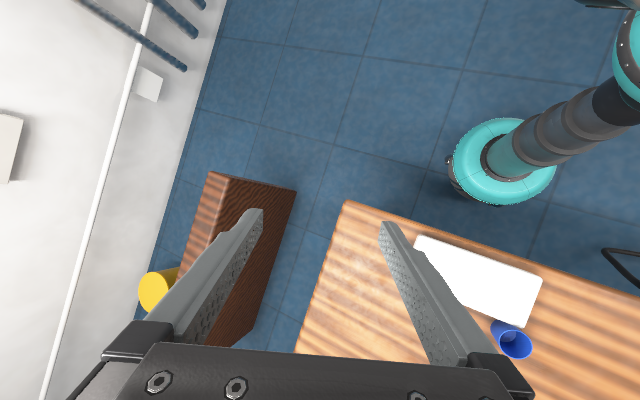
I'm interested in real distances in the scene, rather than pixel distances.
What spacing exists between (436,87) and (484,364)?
164.9 cm

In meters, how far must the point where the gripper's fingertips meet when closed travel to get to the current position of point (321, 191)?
1.438

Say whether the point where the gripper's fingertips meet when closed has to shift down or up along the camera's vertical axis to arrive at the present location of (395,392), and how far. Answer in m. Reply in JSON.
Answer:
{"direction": "down", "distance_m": 0.022}

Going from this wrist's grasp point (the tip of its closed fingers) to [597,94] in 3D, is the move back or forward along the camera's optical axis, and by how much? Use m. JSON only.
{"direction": "forward", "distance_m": 0.292}

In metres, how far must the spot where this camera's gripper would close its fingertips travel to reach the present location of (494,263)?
0.652

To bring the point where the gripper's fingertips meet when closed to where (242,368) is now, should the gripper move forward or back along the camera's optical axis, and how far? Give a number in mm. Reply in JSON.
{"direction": "back", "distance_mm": 116}

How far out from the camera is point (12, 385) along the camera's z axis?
4.788 ft

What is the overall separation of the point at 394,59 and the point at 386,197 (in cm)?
86.4

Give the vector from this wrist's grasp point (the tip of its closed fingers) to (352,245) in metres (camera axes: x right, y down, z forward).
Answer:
(0.105, 0.131, 0.615)

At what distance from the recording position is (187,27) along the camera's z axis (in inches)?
62.91

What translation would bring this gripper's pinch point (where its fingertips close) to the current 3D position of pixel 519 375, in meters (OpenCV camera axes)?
(0.054, 0.030, -0.102)

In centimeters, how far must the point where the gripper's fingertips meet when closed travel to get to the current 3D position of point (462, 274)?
63.0

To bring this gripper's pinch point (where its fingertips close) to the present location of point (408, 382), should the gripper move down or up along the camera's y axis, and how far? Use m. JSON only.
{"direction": "down", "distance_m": 0.022}

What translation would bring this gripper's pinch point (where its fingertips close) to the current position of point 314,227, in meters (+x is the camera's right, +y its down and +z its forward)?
(-0.038, 0.167, 1.439)

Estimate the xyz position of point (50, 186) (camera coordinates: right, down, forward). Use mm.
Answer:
(-1496, -75, 1329)

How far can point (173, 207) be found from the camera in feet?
6.567

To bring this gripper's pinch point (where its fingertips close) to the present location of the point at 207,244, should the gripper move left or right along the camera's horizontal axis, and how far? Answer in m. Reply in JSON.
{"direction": "left", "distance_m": 0.466}

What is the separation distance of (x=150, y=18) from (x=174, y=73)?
0.364 m

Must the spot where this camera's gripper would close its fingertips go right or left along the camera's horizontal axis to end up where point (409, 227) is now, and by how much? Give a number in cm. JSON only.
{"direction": "right", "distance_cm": 27.2}

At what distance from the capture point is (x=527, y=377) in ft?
2.048
